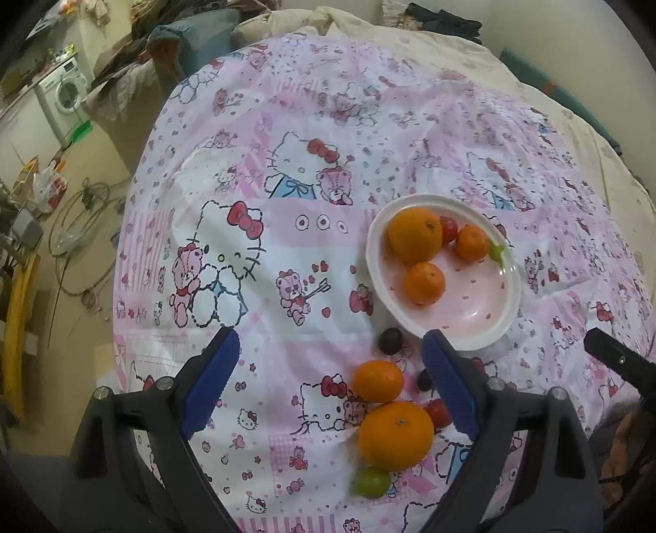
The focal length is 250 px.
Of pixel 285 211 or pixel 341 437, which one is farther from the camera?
pixel 285 211

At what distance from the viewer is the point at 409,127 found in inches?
14.97

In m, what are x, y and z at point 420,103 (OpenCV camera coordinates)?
(0.183, -0.320, 0.410)

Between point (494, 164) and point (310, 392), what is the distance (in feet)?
1.551

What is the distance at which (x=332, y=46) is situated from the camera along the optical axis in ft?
1.622

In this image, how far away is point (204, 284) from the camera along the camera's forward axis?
0.213m

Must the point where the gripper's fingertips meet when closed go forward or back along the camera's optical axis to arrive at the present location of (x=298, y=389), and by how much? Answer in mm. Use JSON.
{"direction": "forward", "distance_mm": 65}

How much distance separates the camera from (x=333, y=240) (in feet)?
0.862

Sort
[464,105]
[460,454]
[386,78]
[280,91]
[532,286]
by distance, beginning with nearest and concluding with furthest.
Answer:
[460,454] < [532,286] < [280,91] < [464,105] < [386,78]

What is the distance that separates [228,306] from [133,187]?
0.216 meters

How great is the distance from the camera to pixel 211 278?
21.9 centimetres

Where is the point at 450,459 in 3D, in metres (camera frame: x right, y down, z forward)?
(0.115, 0.186, 0.165)

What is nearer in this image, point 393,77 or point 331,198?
point 331,198

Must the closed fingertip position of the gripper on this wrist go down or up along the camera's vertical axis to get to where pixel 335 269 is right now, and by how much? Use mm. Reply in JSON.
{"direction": "up", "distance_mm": 29}

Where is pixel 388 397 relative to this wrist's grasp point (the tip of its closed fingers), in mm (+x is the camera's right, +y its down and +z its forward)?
(48, 74, 50)

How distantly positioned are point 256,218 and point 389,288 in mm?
155

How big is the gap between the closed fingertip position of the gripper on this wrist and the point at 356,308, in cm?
11.0

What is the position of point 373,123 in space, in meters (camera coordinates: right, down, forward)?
(0.076, -0.239, 0.381)

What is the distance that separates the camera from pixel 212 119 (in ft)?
1.032

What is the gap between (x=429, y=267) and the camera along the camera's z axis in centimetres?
23.9

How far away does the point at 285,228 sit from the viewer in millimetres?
258

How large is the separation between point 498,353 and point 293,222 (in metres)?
0.272

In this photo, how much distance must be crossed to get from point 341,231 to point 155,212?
0.241m

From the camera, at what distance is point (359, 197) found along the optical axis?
305 mm

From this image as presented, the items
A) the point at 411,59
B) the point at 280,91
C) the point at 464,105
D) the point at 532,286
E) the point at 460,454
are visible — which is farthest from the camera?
the point at 411,59

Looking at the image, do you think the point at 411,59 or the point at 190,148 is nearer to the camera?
the point at 190,148

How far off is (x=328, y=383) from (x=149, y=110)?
0.741 meters
